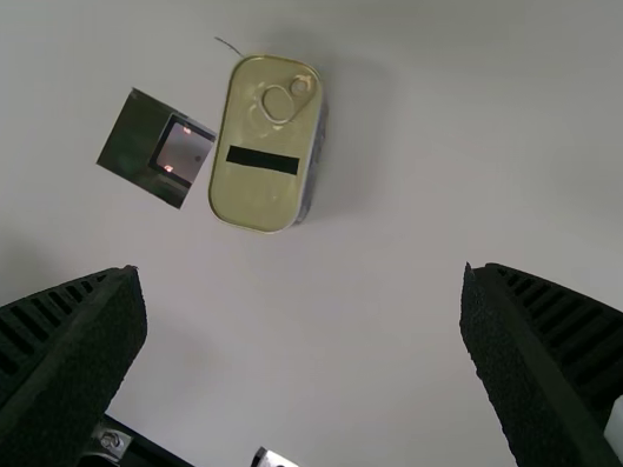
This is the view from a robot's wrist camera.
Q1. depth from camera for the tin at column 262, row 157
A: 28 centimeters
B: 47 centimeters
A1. A

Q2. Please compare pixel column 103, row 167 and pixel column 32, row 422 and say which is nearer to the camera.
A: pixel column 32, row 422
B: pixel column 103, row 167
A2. A

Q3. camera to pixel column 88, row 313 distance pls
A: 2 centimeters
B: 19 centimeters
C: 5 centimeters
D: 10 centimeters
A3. D

